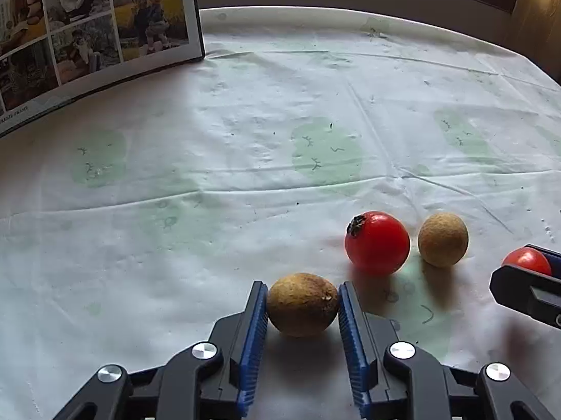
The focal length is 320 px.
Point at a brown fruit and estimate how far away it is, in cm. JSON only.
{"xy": [303, 304], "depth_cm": 10.9}
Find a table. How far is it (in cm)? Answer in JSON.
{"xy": [253, 143], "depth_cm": 19.4}
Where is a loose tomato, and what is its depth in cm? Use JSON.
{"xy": [377, 242], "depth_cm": 12.9}
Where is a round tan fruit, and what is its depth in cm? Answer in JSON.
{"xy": [442, 239], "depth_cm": 13.6}
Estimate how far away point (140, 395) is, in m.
0.06
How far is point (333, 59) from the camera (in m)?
0.29
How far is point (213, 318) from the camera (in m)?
0.12
